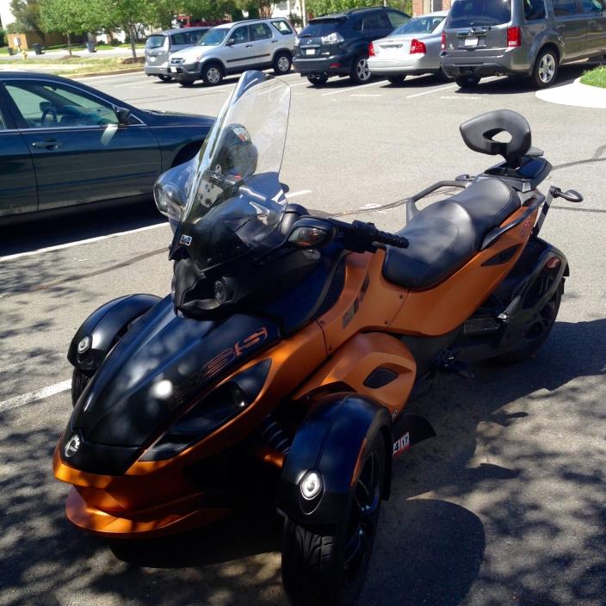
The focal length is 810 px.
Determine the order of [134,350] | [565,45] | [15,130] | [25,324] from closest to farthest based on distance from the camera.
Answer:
[134,350], [25,324], [15,130], [565,45]

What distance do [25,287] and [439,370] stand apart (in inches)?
162

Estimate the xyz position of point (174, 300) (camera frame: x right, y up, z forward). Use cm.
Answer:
(-53, 1, 332)

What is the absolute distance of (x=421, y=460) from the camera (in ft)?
13.1

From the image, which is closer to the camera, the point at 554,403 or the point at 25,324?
the point at 554,403

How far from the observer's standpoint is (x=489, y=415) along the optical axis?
438 cm

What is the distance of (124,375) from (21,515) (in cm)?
111

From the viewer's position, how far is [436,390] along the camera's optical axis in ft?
15.3

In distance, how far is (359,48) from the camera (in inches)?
779

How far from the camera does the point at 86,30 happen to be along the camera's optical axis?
42.6m

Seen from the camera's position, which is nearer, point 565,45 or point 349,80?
point 565,45

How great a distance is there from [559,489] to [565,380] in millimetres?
1136

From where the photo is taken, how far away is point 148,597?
3.19 meters

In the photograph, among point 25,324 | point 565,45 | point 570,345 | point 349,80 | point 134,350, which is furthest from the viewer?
point 349,80

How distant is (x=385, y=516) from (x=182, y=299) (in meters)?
1.34

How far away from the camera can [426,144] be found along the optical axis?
37.8 feet

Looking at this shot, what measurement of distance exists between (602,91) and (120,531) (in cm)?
1356

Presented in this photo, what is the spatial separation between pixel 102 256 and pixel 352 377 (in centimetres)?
480

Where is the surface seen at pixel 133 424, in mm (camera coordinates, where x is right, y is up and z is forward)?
(-629, -453, 3008)

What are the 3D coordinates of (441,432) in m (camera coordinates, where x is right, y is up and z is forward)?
(0.72, -0.68, 4.23)

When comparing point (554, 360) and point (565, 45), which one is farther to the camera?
point (565, 45)

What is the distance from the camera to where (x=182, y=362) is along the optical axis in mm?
3066

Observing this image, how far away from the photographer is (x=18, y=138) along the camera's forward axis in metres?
7.73
